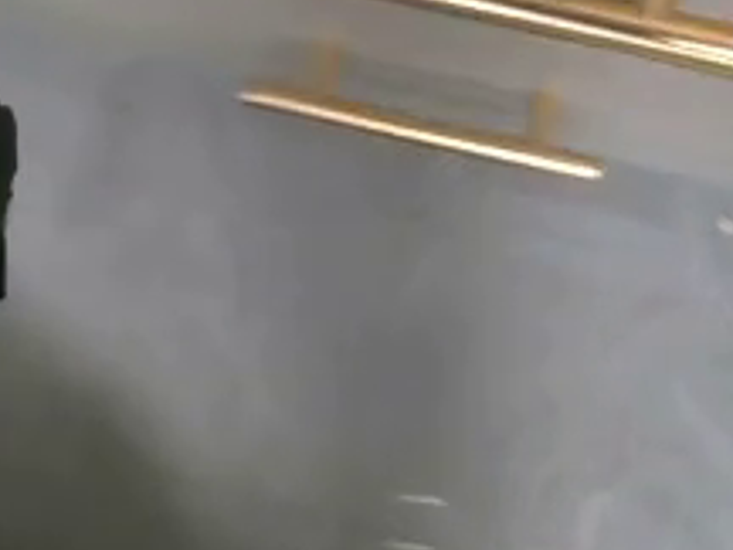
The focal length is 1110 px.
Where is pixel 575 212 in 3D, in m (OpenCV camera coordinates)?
(0.118, -0.037, 0.627)

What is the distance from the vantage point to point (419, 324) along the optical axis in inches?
24.97

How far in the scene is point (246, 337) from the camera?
2.105 feet

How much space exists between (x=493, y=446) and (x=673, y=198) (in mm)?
173

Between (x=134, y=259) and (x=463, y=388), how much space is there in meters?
0.203

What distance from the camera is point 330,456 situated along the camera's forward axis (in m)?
0.640

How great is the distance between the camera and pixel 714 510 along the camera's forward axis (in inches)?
24.60

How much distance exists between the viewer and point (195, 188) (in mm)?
640

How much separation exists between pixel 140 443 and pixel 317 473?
104 millimetres

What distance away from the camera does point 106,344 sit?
0.647 m

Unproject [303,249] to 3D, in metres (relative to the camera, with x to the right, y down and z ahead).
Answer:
(-0.036, -0.016, 0.638)

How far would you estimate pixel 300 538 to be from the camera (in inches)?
25.36

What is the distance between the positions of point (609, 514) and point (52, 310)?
1.107 ft

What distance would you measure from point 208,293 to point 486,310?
0.524 ft

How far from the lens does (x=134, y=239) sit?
2.110 ft

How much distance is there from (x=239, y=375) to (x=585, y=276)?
0.205 m

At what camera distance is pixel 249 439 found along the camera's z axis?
2.111ft

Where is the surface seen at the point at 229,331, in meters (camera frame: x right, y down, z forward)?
(-0.079, 0.031, 0.642)
